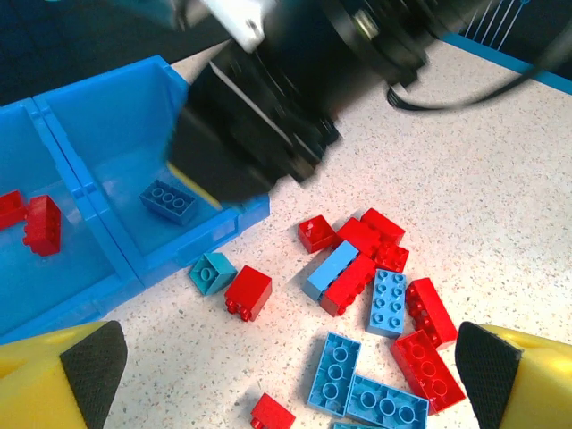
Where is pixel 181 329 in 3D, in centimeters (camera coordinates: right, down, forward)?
(-10.3, 11.4, 34.3)

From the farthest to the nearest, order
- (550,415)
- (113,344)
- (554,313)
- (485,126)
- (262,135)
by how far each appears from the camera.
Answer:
(485,126)
(554,313)
(262,135)
(113,344)
(550,415)

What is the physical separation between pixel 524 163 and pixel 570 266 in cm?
16.8

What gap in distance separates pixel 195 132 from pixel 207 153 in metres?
0.011

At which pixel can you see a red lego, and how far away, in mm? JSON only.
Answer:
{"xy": [248, 291], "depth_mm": 336}

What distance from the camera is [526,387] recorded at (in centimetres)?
6.7

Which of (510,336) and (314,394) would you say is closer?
(510,336)

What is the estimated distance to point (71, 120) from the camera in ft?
1.344

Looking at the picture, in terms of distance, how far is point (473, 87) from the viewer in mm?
609

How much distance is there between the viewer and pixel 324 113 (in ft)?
0.493

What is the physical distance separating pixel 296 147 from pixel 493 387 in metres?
0.101

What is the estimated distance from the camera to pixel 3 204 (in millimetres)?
404

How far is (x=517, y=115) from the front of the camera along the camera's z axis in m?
0.562

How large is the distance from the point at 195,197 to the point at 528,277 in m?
0.400

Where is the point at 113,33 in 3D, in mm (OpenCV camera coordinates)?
(-270, -282, 538)

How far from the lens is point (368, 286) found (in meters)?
0.375

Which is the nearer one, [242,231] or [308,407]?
[308,407]

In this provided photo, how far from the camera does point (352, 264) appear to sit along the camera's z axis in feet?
1.170

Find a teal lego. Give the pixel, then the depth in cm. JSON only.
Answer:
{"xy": [210, 270], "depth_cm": 35.7}
